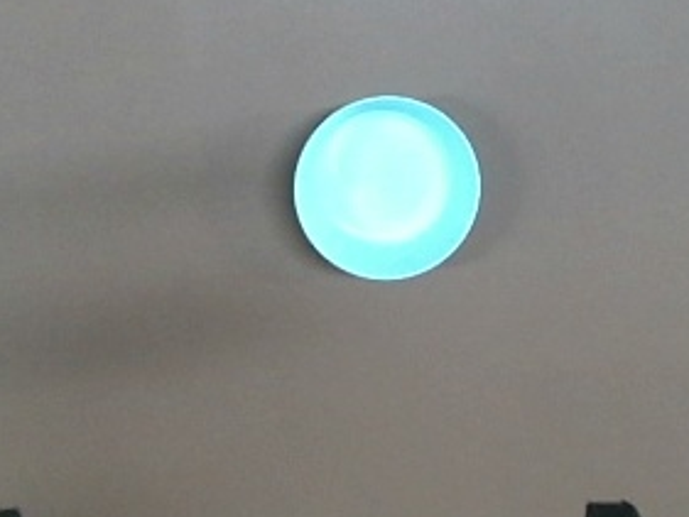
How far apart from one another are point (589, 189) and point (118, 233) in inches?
12.82

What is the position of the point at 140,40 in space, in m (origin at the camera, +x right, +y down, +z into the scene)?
(-0.134, -0.145, 0.621)

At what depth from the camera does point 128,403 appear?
0.68 m

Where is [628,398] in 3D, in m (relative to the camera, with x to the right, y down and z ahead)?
(0.205, 0.100, 0.688)

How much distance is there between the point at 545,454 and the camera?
2.279 feet

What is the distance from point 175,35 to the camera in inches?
24.42

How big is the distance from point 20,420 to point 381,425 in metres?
0.25

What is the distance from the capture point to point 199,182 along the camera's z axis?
0.65 metres

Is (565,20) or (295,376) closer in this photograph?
(565,20)

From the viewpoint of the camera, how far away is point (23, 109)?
0.63 m

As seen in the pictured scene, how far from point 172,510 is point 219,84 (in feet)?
1.00

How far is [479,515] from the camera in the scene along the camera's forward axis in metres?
0.70

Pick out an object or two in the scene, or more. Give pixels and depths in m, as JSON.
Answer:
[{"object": "blue bowl", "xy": [383, 187], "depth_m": 0.644}]

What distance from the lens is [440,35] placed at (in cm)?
62.6

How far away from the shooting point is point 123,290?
2.169 feet

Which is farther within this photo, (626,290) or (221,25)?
(626,290)

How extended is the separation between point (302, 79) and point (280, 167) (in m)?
0.06
